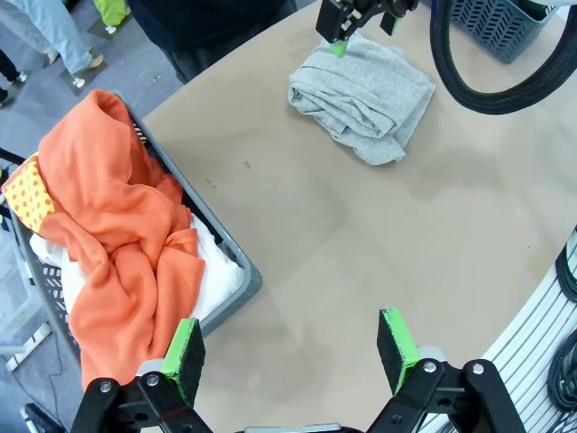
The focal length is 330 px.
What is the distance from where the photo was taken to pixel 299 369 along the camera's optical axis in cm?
36.9

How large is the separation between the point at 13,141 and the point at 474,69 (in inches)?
101.67

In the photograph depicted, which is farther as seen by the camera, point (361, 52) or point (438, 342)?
point (361, 52)

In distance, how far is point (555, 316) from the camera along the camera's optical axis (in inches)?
18.26

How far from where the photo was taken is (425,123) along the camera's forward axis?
1.416 feet

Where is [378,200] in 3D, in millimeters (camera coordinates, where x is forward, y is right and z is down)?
(411, 117, -22)

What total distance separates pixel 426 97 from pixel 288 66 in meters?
0.218

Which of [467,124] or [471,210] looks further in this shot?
[467,124]

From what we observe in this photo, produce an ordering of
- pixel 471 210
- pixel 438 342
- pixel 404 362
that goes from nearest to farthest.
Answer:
pixel 404 362
pixel 438 342
pixel 471 210

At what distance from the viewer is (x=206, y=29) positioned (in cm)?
58.0

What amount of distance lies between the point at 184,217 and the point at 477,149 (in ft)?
1.333

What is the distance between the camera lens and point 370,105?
0.391 m

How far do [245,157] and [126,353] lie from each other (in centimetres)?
29.6

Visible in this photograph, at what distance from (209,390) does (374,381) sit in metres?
0.209

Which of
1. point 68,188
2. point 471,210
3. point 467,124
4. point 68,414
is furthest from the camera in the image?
point 68,414

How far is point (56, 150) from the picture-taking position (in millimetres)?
269

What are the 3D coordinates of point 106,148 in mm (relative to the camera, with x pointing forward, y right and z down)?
(269, -170, -65)

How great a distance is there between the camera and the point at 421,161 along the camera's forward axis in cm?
41.8

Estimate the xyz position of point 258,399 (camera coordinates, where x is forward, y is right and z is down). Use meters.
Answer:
(0.364, -0.037, 0.228)

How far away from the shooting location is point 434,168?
1.358 ft

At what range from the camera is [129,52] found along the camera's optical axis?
1.688 m

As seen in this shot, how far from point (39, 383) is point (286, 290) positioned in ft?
5.860

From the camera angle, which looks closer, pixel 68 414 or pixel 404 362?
pixel 404 362
